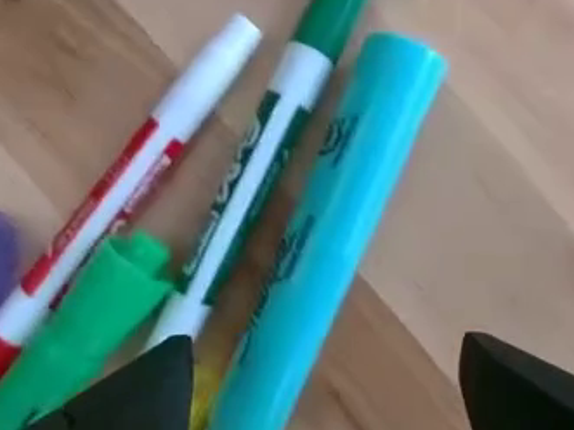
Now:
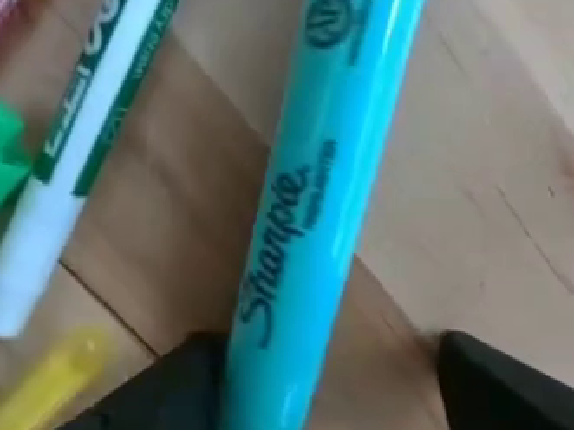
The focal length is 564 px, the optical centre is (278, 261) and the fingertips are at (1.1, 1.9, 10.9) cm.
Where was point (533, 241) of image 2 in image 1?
[567, 334]
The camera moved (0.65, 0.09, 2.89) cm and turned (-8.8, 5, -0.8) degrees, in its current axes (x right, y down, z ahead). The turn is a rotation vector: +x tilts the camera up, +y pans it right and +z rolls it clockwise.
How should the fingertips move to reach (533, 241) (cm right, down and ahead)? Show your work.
Same point in image 1: (567, 334)
Lens distortion: small
Without the rotation = (567, 334) rotated by (8.8, -5, 0.8) degrees = (505, 249)
Parallax in x = 505 - 533 = -28 px
Pixels from centre = 505 - 278 = 227 px
Depth = (focal length * move right - pixels from centre * move ahead) / parallax = (564 * 0.65 - 227 * 2.89) / (-28) = (366.6 - 656.03) / (-28) = -289.43 / (-28) = 10.3 cm
Right of the camera = (x - centre x) * depth / focal length = (533 - 278) * 10.3 / 564 = 4.7 cm
Down from the camera = (y - centre y) * depth / focal length = (241 - 261) * 10.3 / 564 = -0.4 cm
From the fingertips = (right, down, depth) - fingertips = (4.7, -0.4, 10.3) - (1.1, 1.9, 10.9) = (3.6, -2.3, -0.6) cm
If I closed now, would that point be between the fingertips? no
